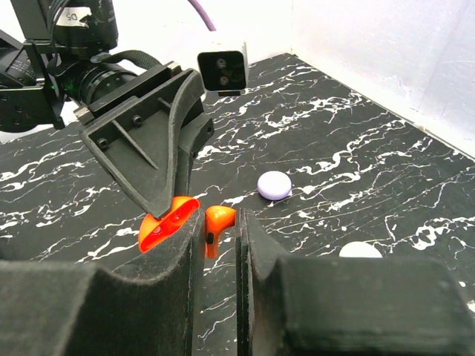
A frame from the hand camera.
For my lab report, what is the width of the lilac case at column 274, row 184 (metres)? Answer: 0.050 metres
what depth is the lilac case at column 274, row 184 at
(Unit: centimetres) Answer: 41.9 centimetres
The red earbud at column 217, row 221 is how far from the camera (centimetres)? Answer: 14.0 centimetres
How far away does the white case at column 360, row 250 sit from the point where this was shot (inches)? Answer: 13.3 inches
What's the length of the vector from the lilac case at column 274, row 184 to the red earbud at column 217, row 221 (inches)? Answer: 11.3 inches
